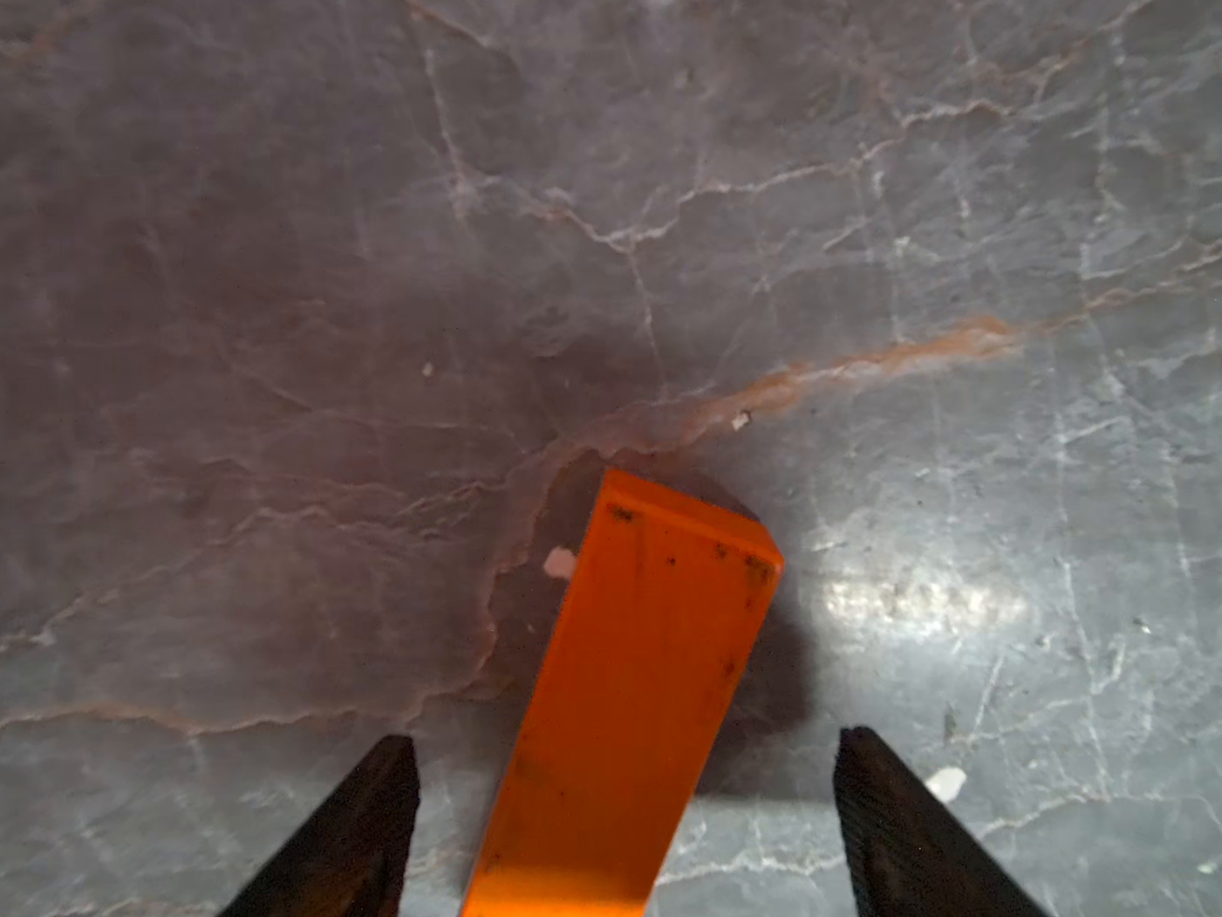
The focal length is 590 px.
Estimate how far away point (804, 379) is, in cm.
9.5
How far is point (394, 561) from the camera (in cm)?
10.2
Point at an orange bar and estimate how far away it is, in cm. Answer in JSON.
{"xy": [676, 572], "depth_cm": 8.6}
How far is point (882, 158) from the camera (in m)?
0.089
